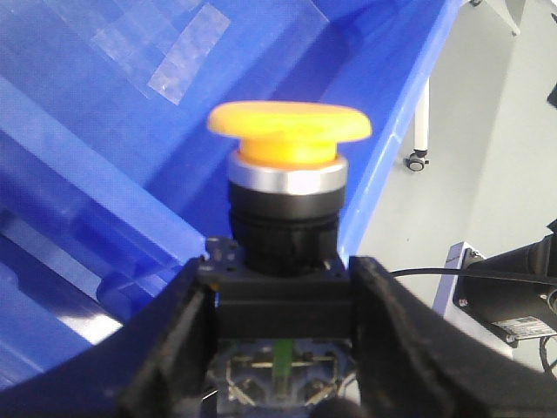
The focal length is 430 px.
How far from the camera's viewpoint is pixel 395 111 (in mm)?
278

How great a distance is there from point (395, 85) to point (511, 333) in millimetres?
323

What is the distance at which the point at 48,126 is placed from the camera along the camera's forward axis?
156 mm

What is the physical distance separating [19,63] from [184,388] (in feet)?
1.04

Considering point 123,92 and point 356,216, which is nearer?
point 356,216

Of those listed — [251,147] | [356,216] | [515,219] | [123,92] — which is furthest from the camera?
[515,219]

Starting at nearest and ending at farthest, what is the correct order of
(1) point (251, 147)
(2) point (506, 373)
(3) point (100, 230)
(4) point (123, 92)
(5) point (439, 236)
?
1. (2) point (506, 373)
2. (1) point (251, 147)
3. (3) point (100, 230)
4. (4) point (123, 92)
5. (5) point (439, 236)

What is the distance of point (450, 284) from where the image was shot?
0.49m

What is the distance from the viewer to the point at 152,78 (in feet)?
1.24

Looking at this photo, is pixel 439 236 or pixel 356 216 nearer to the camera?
pixel 356 216

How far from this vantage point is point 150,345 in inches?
2.94

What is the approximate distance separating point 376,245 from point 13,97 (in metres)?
1.40

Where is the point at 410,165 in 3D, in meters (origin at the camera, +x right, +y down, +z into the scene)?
(0.515, -0.097, 1.678)

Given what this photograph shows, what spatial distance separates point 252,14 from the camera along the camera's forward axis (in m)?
0.47

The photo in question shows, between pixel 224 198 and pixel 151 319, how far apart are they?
29.4cm

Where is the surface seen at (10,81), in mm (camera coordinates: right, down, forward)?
(-194, -78, 310)

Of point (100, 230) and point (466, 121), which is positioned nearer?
point (100, 230)

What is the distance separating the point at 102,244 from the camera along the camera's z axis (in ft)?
0.74

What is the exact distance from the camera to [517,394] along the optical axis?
0.06 meters

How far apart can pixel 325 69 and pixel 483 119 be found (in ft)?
5.87

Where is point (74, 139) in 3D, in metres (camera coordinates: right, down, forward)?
(-0.076, -0.018, 0.159)

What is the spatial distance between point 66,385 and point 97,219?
0.14m

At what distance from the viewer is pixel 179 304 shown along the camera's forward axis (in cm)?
9.2
